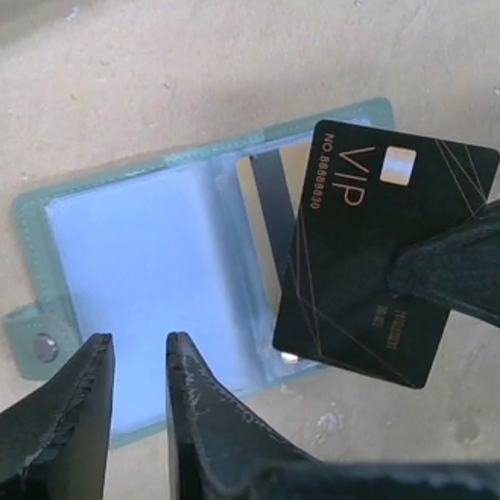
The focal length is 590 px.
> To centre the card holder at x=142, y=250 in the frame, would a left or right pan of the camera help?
Left.
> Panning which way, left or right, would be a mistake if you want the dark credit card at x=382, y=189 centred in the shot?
Left.
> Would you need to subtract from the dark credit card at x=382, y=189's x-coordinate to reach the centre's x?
Yes.
